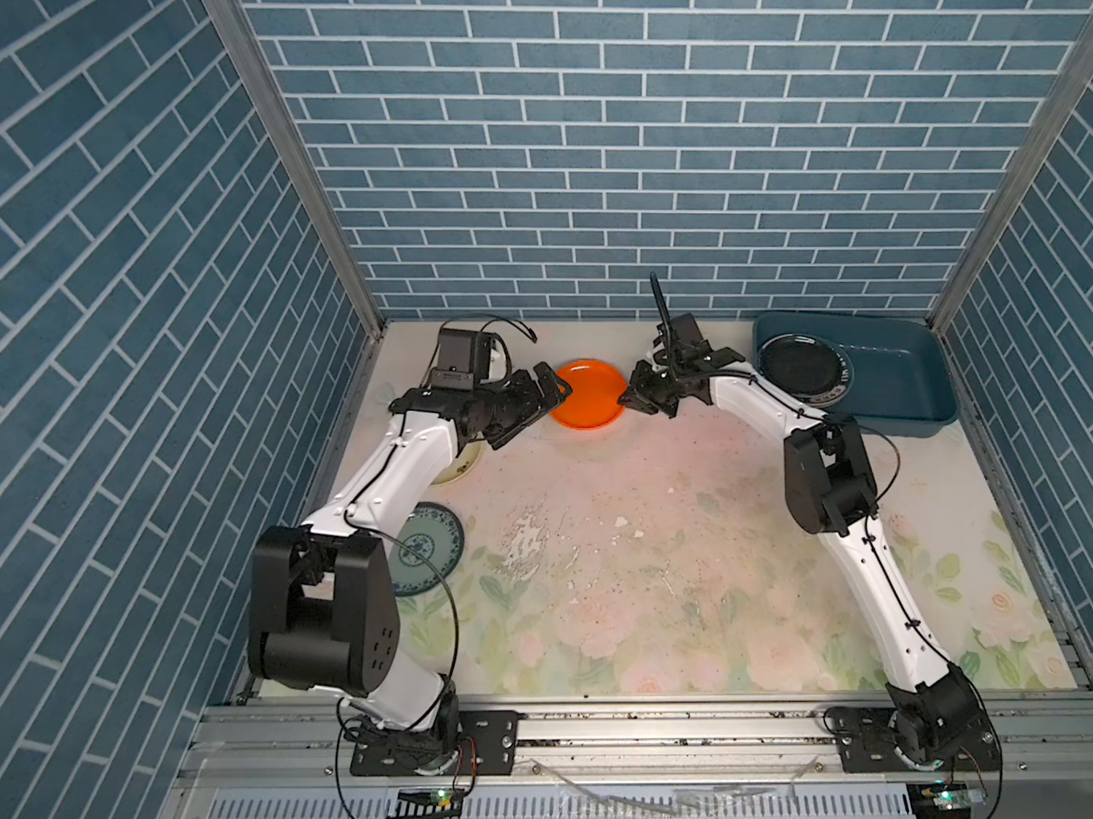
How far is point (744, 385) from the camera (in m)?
0.801
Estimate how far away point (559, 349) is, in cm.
119.6
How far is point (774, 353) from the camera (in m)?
1.160
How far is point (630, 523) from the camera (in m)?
0.956
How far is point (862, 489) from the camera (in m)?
0.705
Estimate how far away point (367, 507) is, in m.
0.491
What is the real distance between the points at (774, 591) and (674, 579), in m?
0.151
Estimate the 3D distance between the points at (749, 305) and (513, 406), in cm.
65.5
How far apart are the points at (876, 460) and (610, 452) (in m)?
0.464
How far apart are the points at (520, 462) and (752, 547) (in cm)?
41.4
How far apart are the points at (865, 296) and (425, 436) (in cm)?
98.3
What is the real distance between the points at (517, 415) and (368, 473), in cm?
28.0
